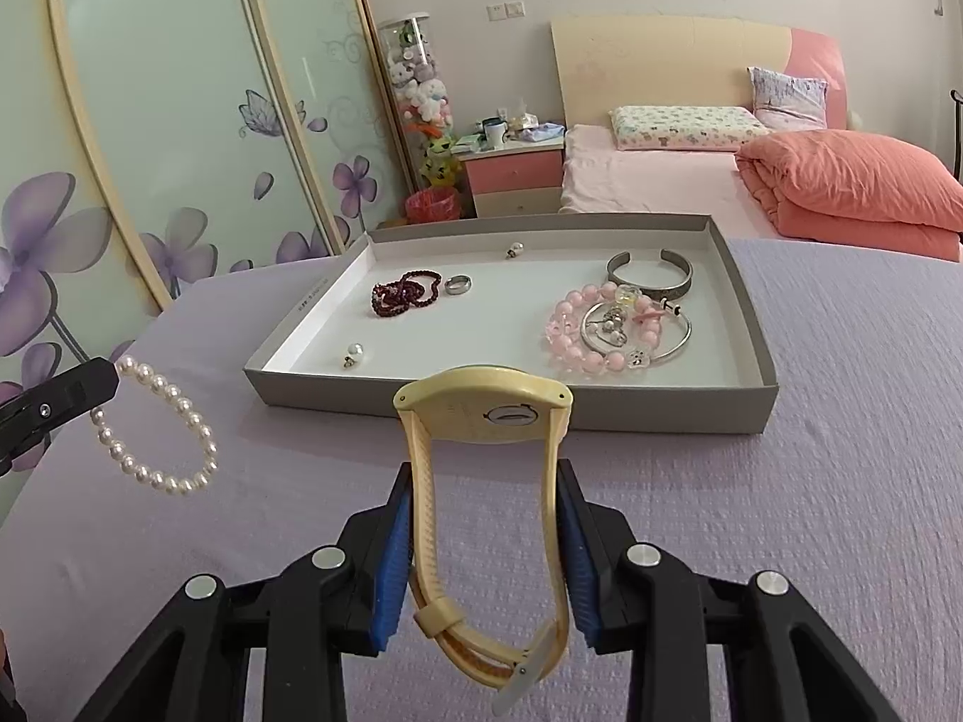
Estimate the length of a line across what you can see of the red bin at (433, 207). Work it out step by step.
Actual span ~ 25.5 cm
Edge pixels: (404, 207), (459, 201)
Span in pixels = sqrt((459 - 404)**2 + (207 - 201)**2) = 55 px
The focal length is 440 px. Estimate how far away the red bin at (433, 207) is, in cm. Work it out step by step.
Depth = focal length * actual span / span in pixels = 440 * 25.5 / 55 = 204.0 cm
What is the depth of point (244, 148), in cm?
114.1
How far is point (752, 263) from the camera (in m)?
0.315
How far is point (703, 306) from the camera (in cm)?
28.0
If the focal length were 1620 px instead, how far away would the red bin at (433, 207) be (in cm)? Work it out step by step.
Depth = focal length * actual span / span in pixels = 1620 * 25.5 / 55 = 751.1 cm
